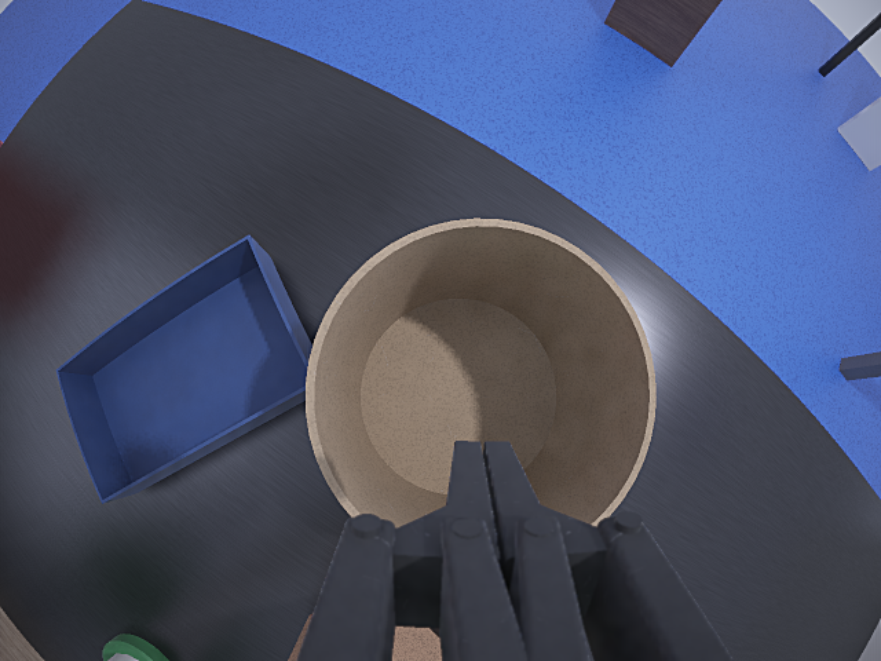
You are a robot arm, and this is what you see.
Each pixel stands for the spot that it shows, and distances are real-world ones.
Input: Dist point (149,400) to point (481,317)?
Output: 284 mm
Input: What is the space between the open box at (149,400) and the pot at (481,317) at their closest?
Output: 15 mm
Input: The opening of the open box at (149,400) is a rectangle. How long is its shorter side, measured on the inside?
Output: 111 mm
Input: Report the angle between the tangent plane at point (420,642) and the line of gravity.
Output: 0 degrees
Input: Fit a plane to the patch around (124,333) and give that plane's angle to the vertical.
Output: 0 degrees
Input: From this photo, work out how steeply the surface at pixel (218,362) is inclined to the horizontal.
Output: 0 degrees
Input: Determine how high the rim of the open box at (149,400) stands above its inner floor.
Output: 47 mm
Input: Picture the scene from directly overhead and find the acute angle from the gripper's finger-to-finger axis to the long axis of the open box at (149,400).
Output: 31 degrees
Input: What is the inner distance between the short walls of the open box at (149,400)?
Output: 205 mm
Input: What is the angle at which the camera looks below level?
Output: 80 degrees
